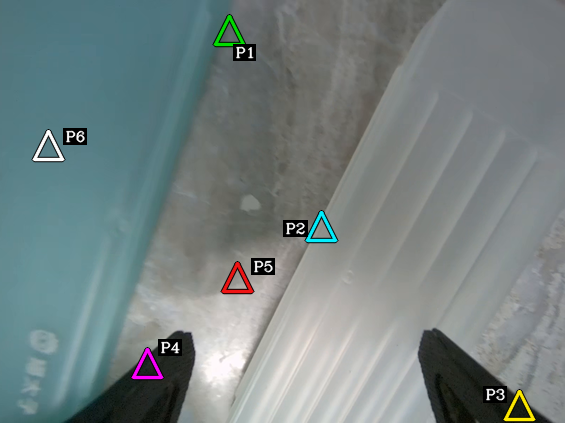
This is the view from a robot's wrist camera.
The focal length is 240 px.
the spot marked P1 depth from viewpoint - 9.4 centimetres
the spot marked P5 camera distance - 11.3 centimetres
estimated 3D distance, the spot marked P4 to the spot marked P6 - 8.8 centimetres
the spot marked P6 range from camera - 10.0 centimetres
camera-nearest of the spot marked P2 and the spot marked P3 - the spot marked P3
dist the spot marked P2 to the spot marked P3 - 7.7 centimetres
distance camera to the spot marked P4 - 7.9 centimetres
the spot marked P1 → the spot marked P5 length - 9.7 centimetres
